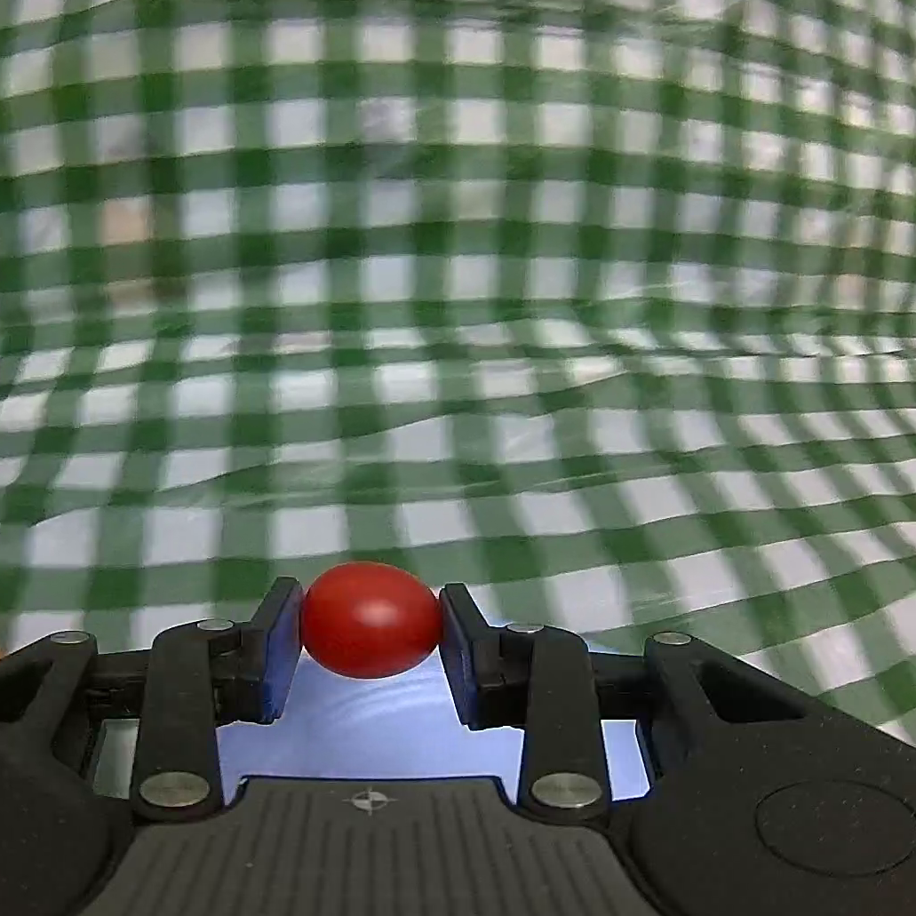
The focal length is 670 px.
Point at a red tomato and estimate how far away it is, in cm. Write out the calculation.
Location: (370, 617)
Edge pixels: (371, 562), (371, 678)
Size in pixels = 678 - 562 = 116 px
True size ≈ 2.4 cm
Depth = focal length · true size / size in pixels = 670 · 2.4 / 116 = 13.9 cm
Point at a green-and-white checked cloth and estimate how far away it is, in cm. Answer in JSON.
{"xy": [572, 232], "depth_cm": 45.2}
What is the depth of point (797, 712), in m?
0.065
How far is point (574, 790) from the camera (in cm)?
5.7
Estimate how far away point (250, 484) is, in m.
0.332
